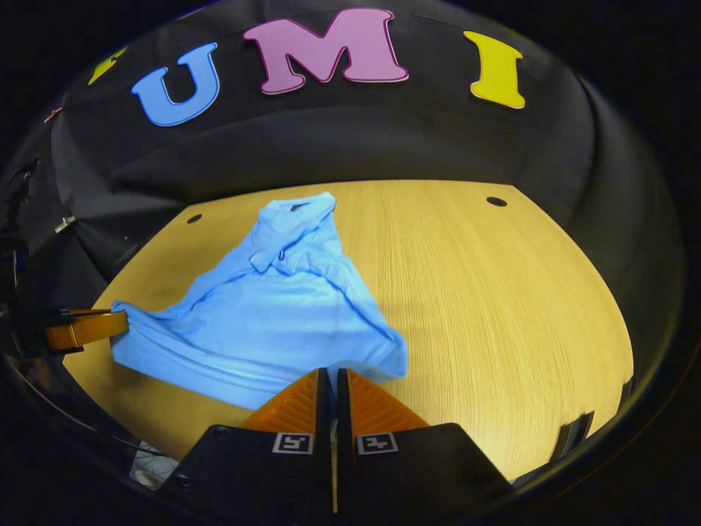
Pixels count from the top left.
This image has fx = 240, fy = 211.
Which has the larger distance to the camera, the spot at pixel 510,290 or the spot at pixel 385,253? Reply in plain English. Answer: That's the spot at pixel 385,253.
How far away does the spot at pixel 309,333 sit from the point where this was shot? Give it in meters. Reply in plain English. Answer: Depth: 0.237 meters.
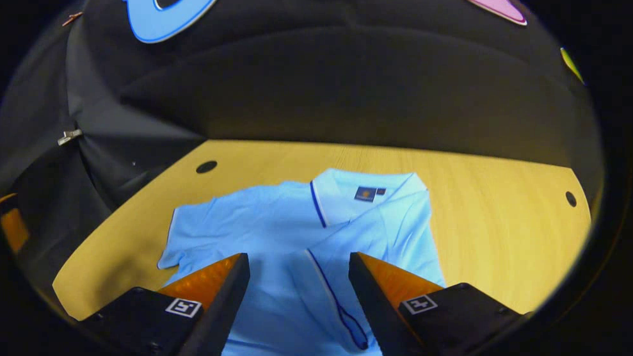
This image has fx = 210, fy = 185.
Which has the larger distance to the camera, the spot at pixel 339,285 or the spot at pixel 381,236? Reply in plain English. Answer: That's the spot at pixel 381,236.
How far away does the spot at pixel 139,64 sit from the point where this was shot? Give it in meters. Reply in plain English. Answer: Depth: 0.271 meters.
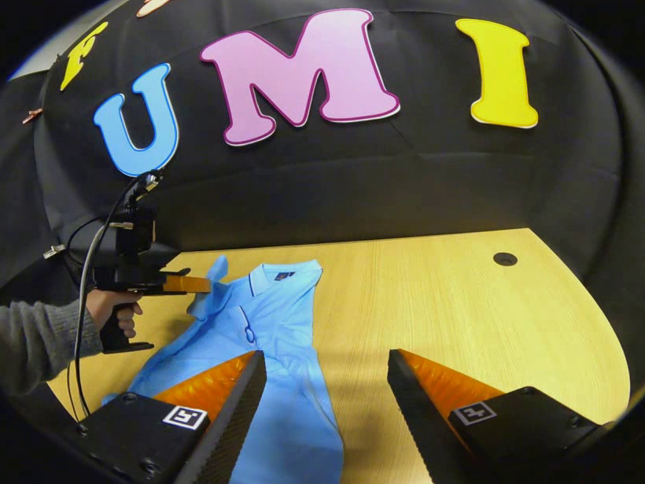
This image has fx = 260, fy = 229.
Which has the larger distance to the camera, the spot at pixel 334,330 or the spot at pixel 369,419? Reply in plain English. Answer: That's the spot at pixel 334,330.
How far away does the spot at pixel 510,230 sit from the point where this was shot? Give it in meters. Reply in plain English. Answer: Depth: 0.465 meters.
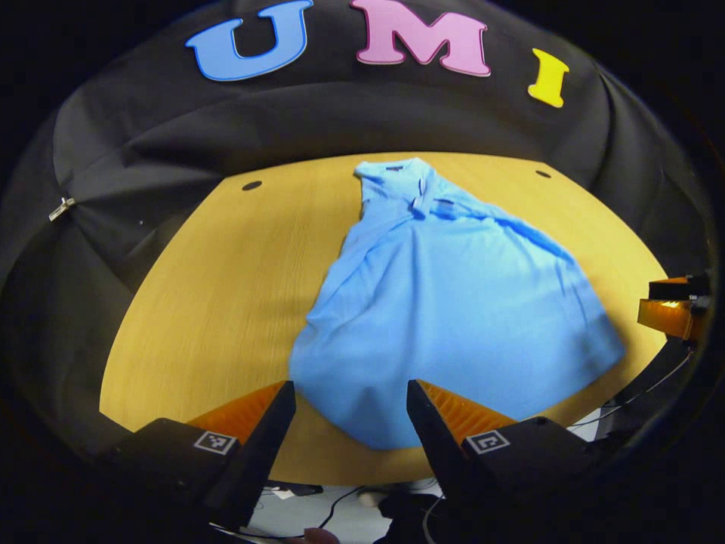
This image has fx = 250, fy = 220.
Which has the larger distance to the camera, the spot at pixel 431,402 or the spot at pixel 186,262? Reply in plain English. Answer: That's the spot at pixel 186,262.
How far away does the spot at pixel 172,235 sit from the point where this was shot? Give it in meters. Reply in plain English. Answer: Depth: 0.587 meters.
